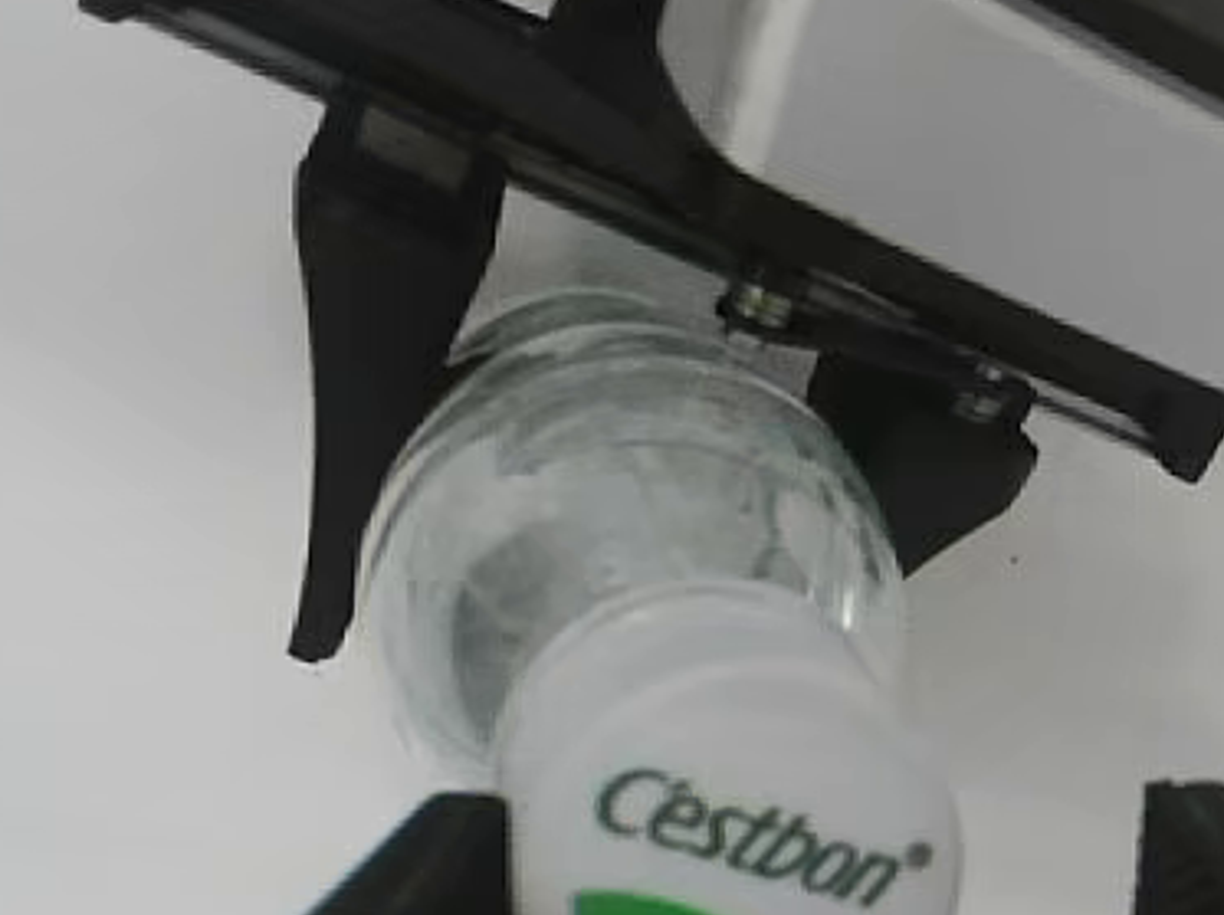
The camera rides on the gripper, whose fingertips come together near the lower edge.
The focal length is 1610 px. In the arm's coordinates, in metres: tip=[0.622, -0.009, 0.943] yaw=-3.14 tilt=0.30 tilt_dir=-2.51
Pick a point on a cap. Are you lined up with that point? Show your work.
Cap: at (726, 828)
Where the gripper would land: (836, 909)
Offset right in the picture ≈ -0.012 m
Offset up in the picture ≈ 0.015 m
Picture right, in the arm's axes = (cos(yaw), sin(yaw)) = (cos(-3.14), sin(-3.14)) = (-1.000, -0.002)
Picture up, in the arm's axes = (-sin(yaw), cos(yaw)) = (0.002, -1.000)
Move = offset right * picture right + offset up * picture up = -0.012 * (-1.000, -0.002) + 0.015 * (0.002, -1.000) = (0.012, -0.015) m
New position = tip + move = (0.622, -0.009) + (0.012, -0.015) = (0.634, -0.024) m
Distance to move = sqrt(0.012^2 + (-0.015)^2) = 0.019 m
Lined up (within 0.02 m)? 0.019 < 0.02, so yes
